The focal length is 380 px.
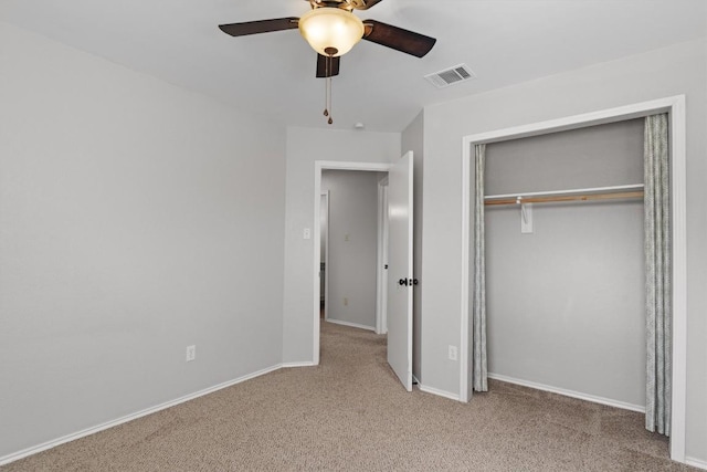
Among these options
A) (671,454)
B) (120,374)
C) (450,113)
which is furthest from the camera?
(450,113)

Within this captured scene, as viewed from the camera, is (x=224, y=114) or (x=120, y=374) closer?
(x=120, y=374)

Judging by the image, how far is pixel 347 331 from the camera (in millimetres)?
5262

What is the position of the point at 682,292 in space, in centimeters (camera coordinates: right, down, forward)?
(185, 32, 217)

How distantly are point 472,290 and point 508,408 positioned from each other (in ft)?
2.95

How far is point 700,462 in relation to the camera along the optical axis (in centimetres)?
210

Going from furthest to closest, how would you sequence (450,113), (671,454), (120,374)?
1. (450,113)
2. (120,374)
3. (671,454)

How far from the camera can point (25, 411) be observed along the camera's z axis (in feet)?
7.13

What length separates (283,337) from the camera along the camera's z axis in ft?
12.5

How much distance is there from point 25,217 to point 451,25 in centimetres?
260

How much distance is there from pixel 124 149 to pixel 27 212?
695 mm

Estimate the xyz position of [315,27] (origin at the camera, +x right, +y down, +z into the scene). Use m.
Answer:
(-0.15, -0.80, 1.48)

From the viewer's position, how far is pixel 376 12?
6.44 feet

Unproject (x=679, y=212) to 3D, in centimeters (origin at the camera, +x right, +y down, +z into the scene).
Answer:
(185, -13, 218)

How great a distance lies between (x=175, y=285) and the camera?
292cm

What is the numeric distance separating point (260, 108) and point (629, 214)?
308 centimetres

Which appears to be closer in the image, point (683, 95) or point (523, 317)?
point (683, 95)

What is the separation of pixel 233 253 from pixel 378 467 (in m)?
2.05

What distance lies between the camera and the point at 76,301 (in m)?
2.38

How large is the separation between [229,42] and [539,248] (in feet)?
9.26

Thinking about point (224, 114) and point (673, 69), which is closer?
point (673, 69)

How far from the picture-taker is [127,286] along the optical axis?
8.63 feet

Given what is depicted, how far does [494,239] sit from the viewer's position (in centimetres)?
351
